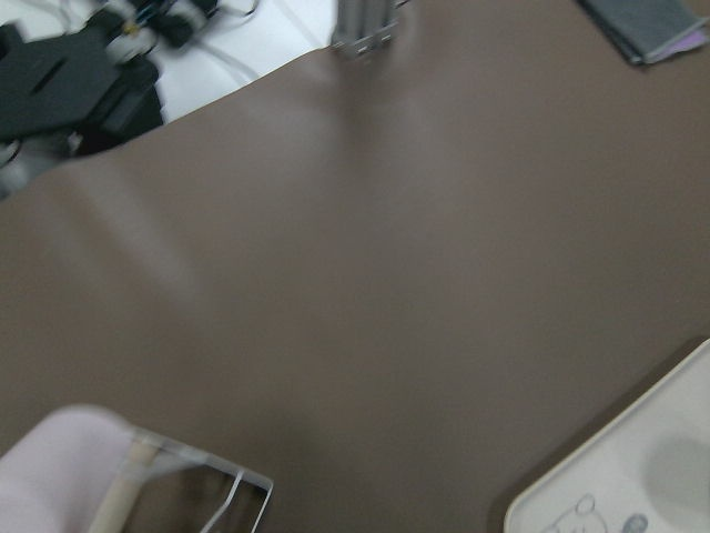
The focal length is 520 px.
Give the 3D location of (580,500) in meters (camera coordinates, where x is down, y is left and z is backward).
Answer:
(0.202, -0.197, -0.451)

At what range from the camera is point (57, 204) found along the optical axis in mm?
446

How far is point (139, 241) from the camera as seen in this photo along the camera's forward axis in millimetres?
450

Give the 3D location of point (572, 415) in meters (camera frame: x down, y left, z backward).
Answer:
(0.135, -0.200, -0.475)

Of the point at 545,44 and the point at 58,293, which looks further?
the point at 545,44

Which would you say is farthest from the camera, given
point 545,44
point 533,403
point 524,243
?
point 545,44

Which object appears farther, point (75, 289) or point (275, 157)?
point (275, 157)

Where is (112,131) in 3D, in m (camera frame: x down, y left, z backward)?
(-0.123, 0.217, -0.461)

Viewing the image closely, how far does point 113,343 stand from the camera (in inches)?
16.81

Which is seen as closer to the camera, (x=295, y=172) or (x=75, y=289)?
(x=75, y=289)

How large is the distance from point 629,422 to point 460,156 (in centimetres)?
29.7

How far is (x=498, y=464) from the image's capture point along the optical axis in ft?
1.493

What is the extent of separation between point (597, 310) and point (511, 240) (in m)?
0.107

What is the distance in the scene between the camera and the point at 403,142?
511 mm

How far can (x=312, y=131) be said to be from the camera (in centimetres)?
49.8

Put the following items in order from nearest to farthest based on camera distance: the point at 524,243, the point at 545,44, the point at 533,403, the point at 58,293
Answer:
the point at 58,293
the point at 533,403
the point at 524,243
the point at 545,44

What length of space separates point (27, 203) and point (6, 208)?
0.017 m

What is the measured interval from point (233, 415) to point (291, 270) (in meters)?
0.133

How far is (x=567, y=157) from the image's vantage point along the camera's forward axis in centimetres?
53.7

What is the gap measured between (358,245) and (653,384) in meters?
0.312

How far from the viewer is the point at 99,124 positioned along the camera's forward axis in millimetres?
458

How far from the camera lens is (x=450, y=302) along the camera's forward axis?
0.482m

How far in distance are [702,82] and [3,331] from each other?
0.753m
